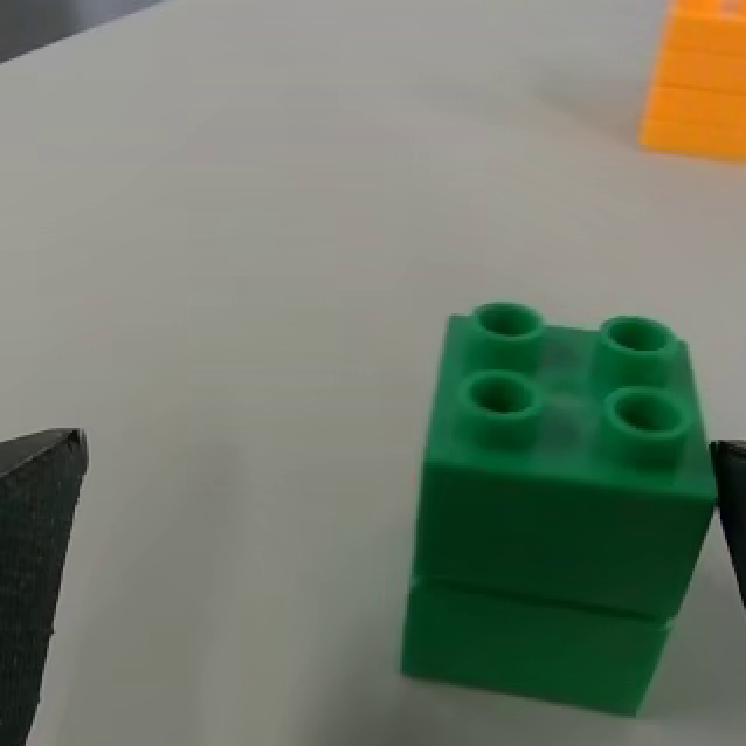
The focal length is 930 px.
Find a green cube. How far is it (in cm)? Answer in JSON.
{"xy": [562, 510], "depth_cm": 9.7}
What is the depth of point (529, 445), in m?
0.098
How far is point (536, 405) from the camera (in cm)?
9.8
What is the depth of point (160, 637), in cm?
11.8
